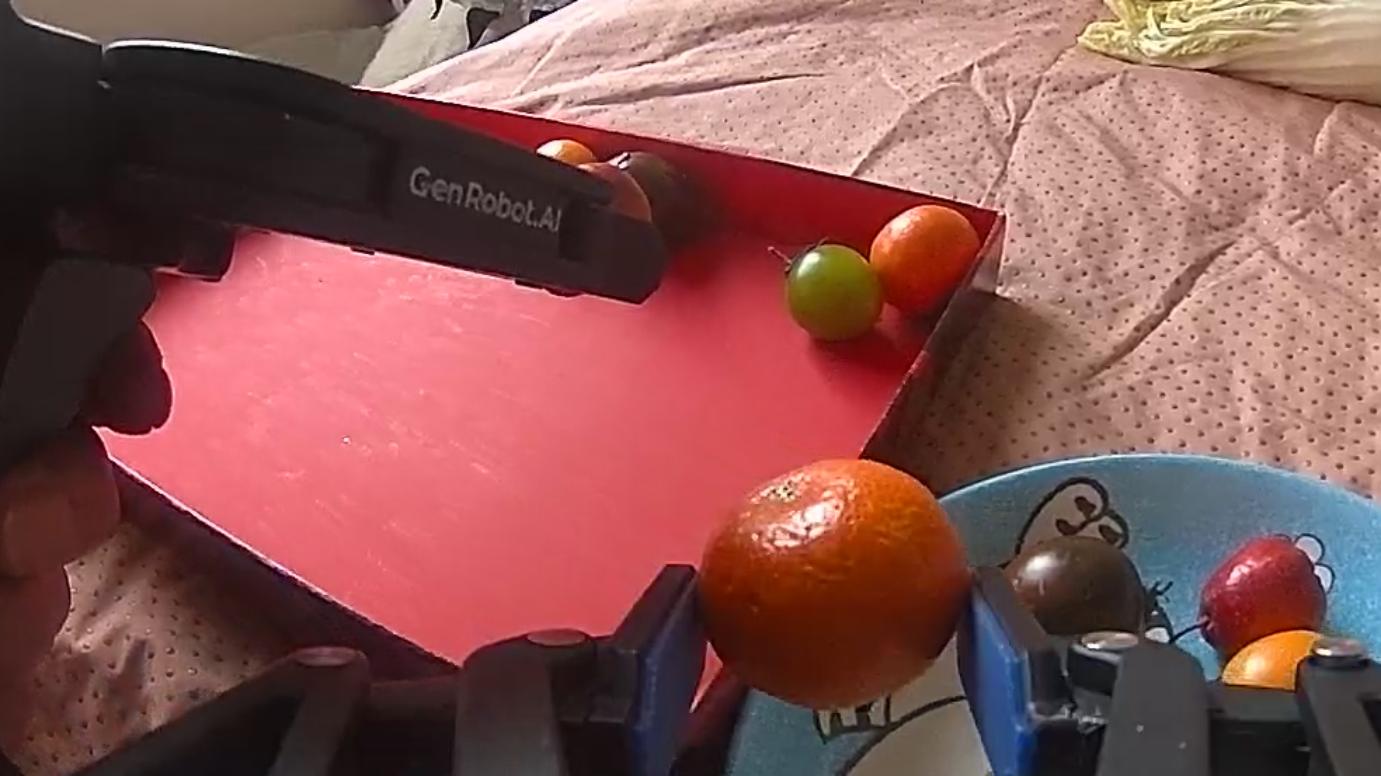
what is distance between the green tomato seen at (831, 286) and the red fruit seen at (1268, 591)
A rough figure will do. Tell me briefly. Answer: ~170 millimetres
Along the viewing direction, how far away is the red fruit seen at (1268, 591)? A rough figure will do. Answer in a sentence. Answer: The camera is 236 millimetres from the red fruit seen at (1268, 591).
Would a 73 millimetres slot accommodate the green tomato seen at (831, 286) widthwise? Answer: Yes.
